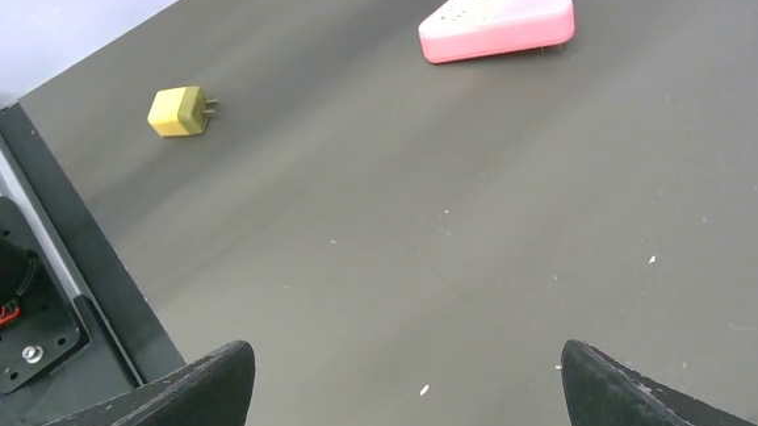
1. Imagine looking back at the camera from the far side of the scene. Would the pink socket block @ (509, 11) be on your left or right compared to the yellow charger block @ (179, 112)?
left
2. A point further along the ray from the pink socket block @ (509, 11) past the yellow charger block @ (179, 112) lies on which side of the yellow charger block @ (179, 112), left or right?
left
